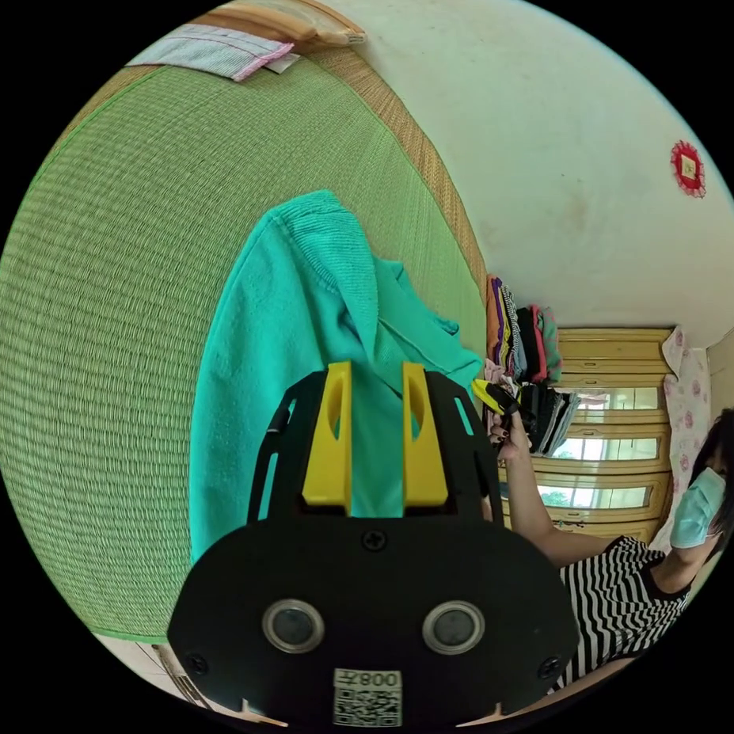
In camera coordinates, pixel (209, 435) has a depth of 12.4 centimeters.
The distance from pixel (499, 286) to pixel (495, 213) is 39.8 centimeters.
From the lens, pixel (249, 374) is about 15.1 centimeters away.
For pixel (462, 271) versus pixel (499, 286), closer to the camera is pixel (462, 271).
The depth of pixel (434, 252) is 45.4 centimeters.
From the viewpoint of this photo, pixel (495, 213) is 71.0 centimeters away.
